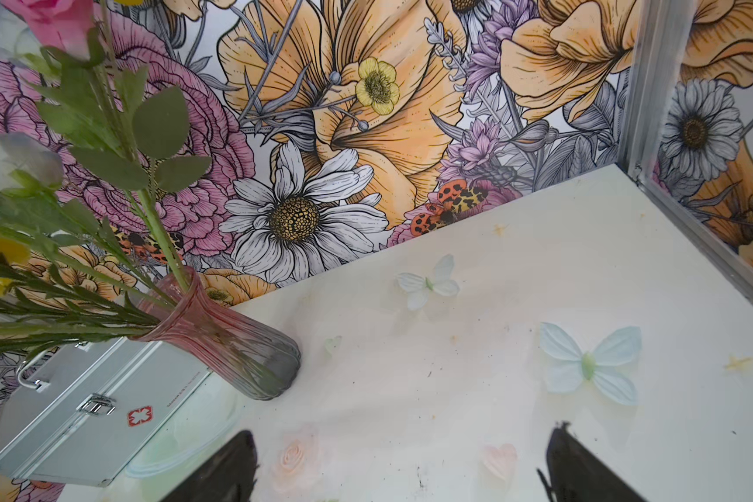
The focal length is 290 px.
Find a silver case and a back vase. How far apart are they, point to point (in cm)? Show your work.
Silver case: pixel (79, 417), depth: about 46.1 cm
Back vase: pixel (224, 336), depth: about 39.5 cm
Gap across the image: about 29.9 cm
Depth gap = 46.1 - 39.5 = 6.6 cm
Total distance = sqrt(gap across the image^2 + depth gap^2) = sqrt(29.9^2 + 6.6^2) = 30.6 cm
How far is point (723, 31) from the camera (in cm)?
31.8
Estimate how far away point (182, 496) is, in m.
0.07
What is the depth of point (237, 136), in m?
0.43
